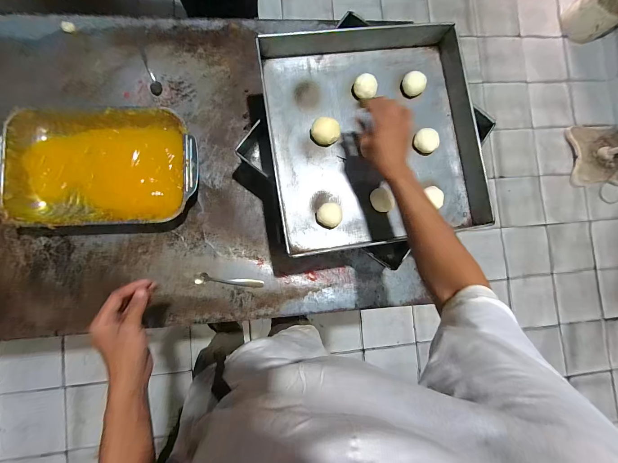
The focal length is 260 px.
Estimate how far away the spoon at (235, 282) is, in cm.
65.4
